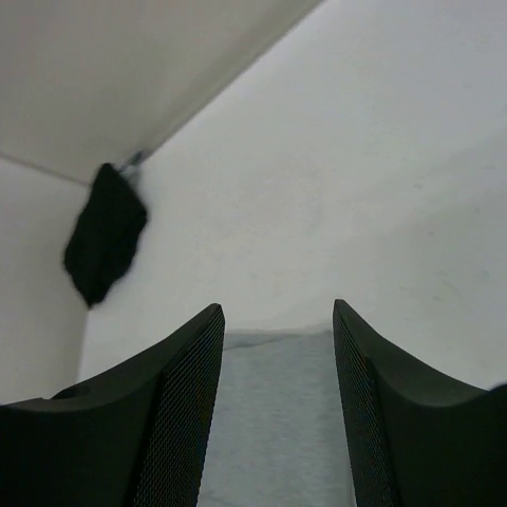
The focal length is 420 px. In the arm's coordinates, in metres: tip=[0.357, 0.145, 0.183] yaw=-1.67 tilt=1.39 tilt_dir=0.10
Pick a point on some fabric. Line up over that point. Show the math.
Fabric: at (276, 448)
Going straight down, the gripper lands at: (478, 362)
Offset right in the image ≈ -0.182 m
Offset up in the image ≈ -0.045 m
Image right, in the arm's axes = (cos(yaw), sin(yaw)) = (cos(-1.67), sin(-1.67)) = (-0.099, -0.995)
Image up, in the arm's axes = (-sin(yaw), cos(yaw)) = (0.995, -0.099)
Move = offset right × image right + offset up × image up = -0.182 × (-0.099, -0.995) + (-0.045) × (0.995, -0.099) = (-0.027, 0.186) m
Goal = tip + move = (0.357, 0.145) + (-0.027, 0.186) = (0.330, 0.331) m
Distance to move = √((-0.027)² + 0.186²) = 0.188 m
Lined up before the move (within 0.02 m)? 0.188 ≥ 0.02, so no
